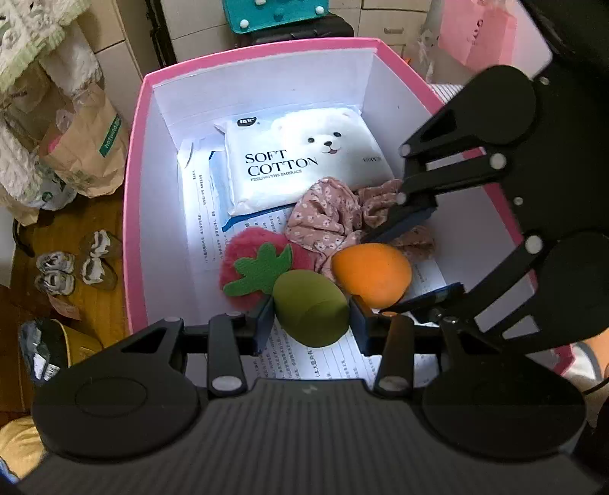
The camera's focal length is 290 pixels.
[request] Tell me the width of the olive-green egg-shaped sponge @ (310, 305) in the real world.
A. 0.073m
B. 0.156m
C. 0.106m
D. 0.050m
[reply] D.
[request] Which is farther from the spot the photo was taken from, the red strawberry plush @ (251, 259) or the orange sponge @ (371, 274)?
A. the red strawberry plush
B. the orange sponge
[reply] A.
[request] Quick one: depth of the pink box @ (133, 183)?
A. 0.062m
B. 0.134m
[reply] B.
